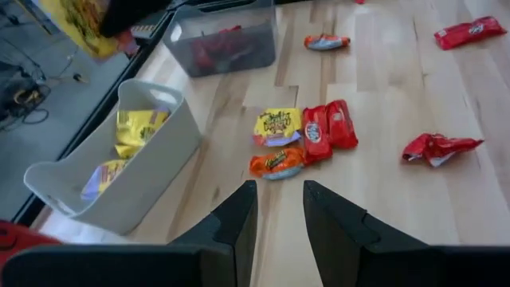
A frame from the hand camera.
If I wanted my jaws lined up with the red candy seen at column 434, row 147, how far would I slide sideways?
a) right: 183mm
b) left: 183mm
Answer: a
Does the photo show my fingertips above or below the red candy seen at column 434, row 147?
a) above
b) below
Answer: b
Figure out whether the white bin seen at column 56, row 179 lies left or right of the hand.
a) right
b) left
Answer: b
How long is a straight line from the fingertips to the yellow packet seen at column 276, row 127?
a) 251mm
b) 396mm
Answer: a
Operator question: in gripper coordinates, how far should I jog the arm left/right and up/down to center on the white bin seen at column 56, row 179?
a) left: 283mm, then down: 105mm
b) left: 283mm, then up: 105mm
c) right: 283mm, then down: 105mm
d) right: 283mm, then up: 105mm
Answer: a
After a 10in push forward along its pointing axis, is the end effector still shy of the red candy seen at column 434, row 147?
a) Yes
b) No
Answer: b
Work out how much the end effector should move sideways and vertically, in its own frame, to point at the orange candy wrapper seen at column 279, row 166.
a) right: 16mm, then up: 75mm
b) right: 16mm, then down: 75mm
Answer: b
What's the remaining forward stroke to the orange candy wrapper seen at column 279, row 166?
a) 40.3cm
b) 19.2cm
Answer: b
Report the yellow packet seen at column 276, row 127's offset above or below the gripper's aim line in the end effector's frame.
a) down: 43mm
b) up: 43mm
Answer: a
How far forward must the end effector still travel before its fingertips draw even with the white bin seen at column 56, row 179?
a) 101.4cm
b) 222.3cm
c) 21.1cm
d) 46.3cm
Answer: c
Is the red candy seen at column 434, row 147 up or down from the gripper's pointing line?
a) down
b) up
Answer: a
